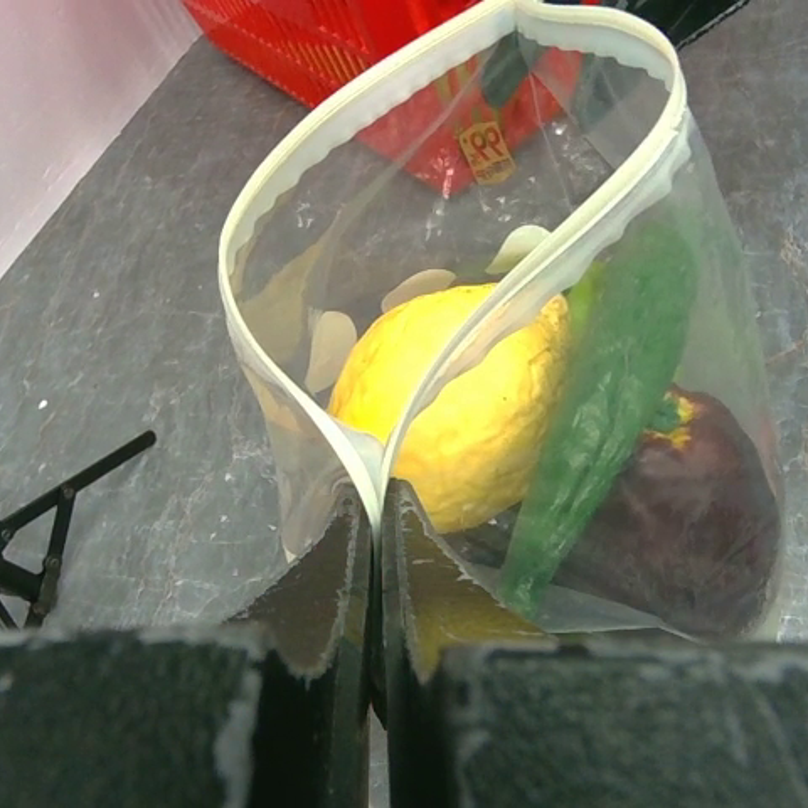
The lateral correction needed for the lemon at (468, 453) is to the right.
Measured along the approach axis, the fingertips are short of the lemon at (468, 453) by 3 cm.
